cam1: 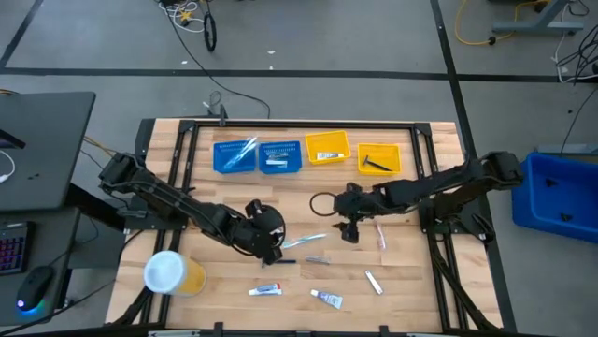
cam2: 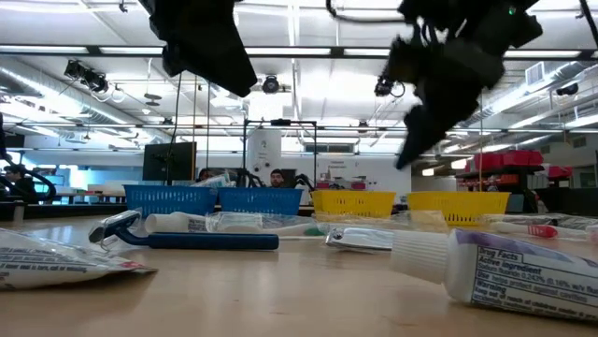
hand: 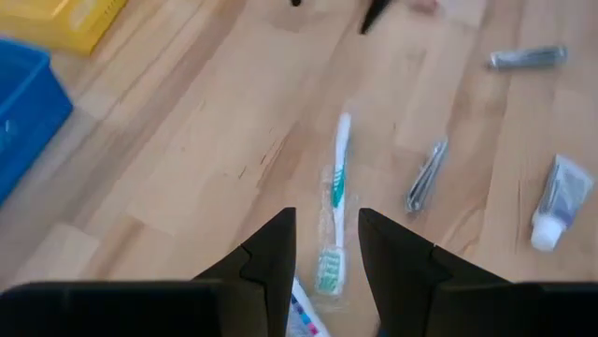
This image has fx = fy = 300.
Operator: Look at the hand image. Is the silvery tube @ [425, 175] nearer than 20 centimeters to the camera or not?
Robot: no
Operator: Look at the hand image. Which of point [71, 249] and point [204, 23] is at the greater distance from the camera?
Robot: point [204, 23]
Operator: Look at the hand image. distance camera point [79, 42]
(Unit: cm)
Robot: ~28.8 centimeters
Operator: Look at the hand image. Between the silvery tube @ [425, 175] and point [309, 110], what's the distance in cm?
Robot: ~12.1 centimeters
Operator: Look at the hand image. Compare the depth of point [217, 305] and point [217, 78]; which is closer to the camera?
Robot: point [217, 305]
